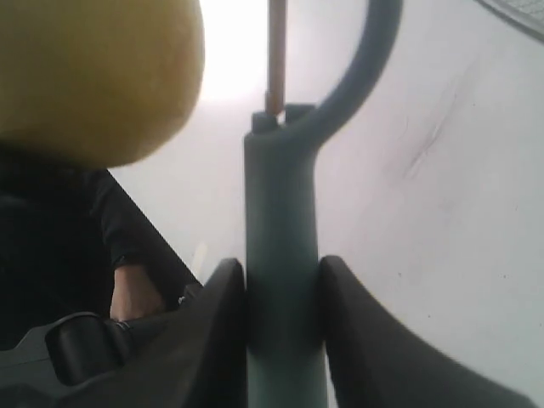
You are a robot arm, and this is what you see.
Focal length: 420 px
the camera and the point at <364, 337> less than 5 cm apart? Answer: no
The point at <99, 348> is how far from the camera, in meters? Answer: ~0.369 m
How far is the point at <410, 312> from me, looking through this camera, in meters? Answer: ~0.271 m
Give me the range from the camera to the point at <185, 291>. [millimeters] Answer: ~483 mm
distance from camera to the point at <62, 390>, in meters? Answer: ~0.327 m
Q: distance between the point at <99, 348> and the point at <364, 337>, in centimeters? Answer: ~35.7 cm
